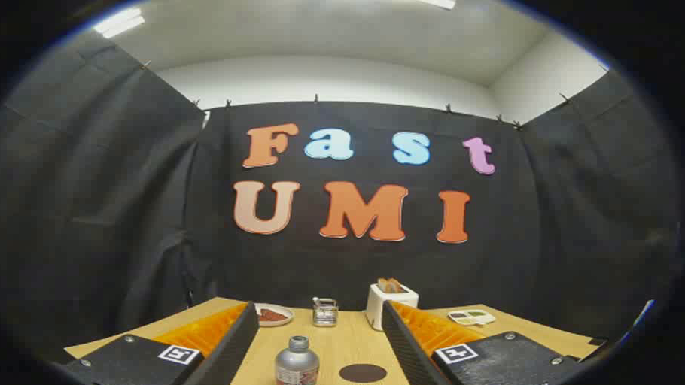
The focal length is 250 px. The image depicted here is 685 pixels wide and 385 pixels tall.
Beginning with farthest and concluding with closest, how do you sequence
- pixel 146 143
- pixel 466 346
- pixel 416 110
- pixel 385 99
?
pixel 385 99 → pixel 416 110 → pixel 146 143 → pixel 466 346

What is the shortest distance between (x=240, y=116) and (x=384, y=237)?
1.07 m

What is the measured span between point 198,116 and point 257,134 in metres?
0.44

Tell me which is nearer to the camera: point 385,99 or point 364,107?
point 364,107

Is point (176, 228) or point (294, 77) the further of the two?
point (294, 77)

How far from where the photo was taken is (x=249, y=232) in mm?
1060

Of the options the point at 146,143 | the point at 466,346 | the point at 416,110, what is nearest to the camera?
the point at 466,346

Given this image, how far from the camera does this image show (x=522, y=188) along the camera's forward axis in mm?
1009

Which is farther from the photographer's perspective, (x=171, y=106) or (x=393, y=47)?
(x=393, y=47)

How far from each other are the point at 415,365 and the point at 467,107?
2.05m

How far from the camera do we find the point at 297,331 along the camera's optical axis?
0.62m

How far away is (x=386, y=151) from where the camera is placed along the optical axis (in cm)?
113.7

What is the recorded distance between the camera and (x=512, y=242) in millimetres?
942

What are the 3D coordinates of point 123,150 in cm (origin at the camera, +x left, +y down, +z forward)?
(89.4, -24.2, 71.0)

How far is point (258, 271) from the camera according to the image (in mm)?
1004

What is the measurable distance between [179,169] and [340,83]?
128.6cm

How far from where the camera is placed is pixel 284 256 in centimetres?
101.6

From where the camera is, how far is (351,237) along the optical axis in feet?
3.35

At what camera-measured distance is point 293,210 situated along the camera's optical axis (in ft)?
3.52

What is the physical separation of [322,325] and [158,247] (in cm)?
81.1

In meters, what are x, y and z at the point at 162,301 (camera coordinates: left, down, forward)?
(0.783, 0.531, 0.766)

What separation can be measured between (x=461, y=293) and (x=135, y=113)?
5.657 feet

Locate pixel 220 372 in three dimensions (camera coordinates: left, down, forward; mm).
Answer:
(45, 79, 61)
